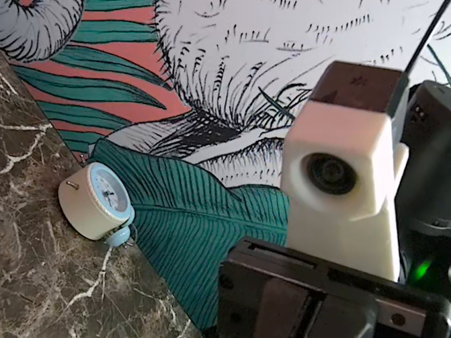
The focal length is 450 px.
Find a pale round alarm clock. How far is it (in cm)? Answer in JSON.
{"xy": [91, 193], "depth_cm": 55.5}
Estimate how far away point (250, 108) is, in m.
0.687
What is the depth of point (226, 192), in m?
0.731
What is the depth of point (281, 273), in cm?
19.8
